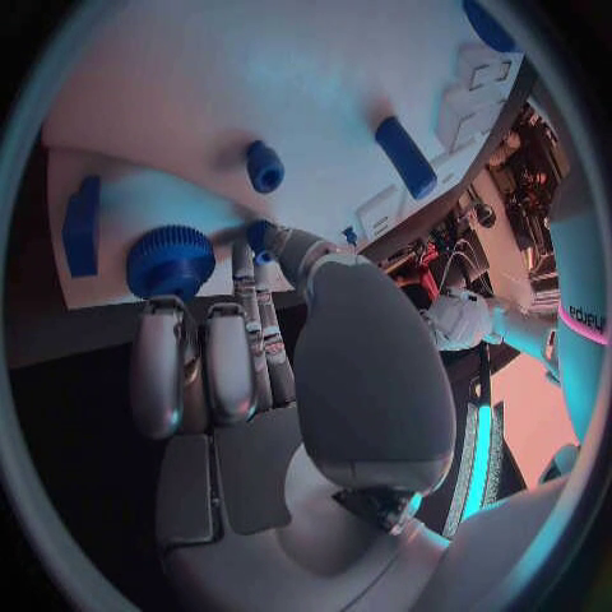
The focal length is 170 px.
Please estimate how far the spot at x=338, y=198 lies from the spot at x=402, y=129.
[A] 7 cm
[B] 12 cm
Answer: [A] 7 cm
Work out which of the spot at x=205, y=251 and the spot at x=193, y=196 is closer to the camera.
[A] the spot at x=205, y=251
[B] the spot at x=193, y=196
Answer: [B] the spot at x=193, y=196
Is the separation between the spot at x=402, y=129 and the camera under 4 cm?
[A] Yes
[B] No
Answer: [B] No
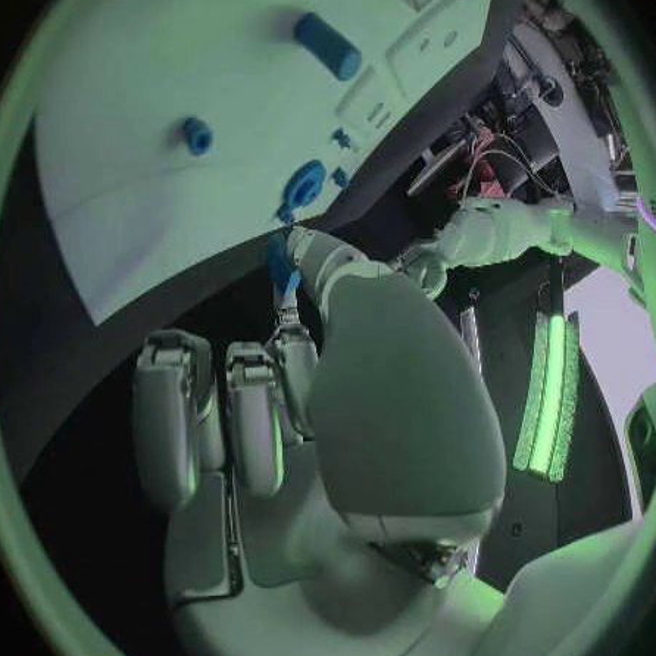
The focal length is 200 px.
Please estimate how far the spot at x=333, y=136 lies from the spot at x=165, y=289.
[A] 10 cm
[B] 23 cm
[C] 35 cm
[D] 15 cm
Answer: [B] 23 cm
Work out which of the spot at x=499, y=341 and the spot at x=214, y=206 is closer to the camera.
[A] the spot at x=214, y=206
[B] the spot at x=499, y=341
Answer: [A] the spot at x=214, y=206
Is the separation between the spot at x=294, y=130 and the camera under 7 cm?
[A] No
[B] Yes
Answer: [A] No
